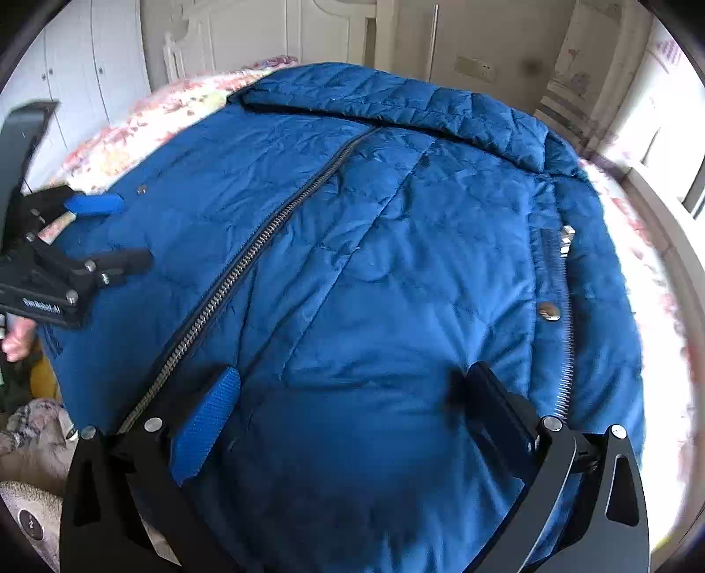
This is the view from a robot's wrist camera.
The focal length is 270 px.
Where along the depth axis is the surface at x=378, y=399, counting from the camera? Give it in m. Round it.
Approximately 0.10 meters.
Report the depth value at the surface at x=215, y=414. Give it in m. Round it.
It's roughly 0.08 meters from the lens.
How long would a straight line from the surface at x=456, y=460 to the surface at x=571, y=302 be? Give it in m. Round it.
Somewhere around 0.12 meters.
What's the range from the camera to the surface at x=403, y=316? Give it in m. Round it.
It's 0.12 meters away.
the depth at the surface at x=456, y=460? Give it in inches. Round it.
I'd say 3 inches.
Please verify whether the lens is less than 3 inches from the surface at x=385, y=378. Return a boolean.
false
